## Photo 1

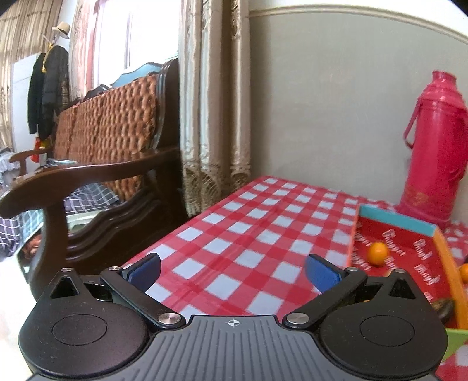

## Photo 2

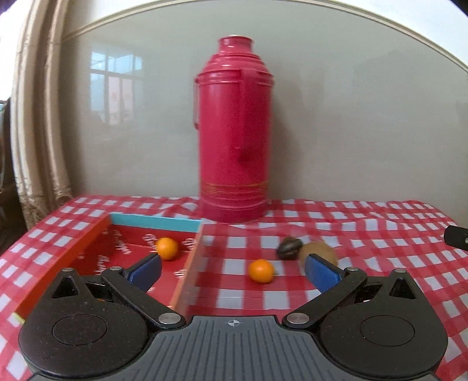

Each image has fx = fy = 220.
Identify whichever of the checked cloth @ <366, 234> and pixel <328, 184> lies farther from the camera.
Pixel <328, 184>.

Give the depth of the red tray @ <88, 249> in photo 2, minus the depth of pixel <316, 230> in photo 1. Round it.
-10 cm.

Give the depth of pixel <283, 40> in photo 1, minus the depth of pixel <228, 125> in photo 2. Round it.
16 cm.

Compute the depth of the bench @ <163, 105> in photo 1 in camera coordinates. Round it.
64 cm.

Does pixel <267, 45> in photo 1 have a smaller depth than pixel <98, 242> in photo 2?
No.

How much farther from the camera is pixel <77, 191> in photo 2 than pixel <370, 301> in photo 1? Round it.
53 cm.

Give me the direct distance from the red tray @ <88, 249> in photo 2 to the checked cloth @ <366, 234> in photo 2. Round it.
49 cm.

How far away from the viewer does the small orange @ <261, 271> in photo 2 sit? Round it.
27 cm.

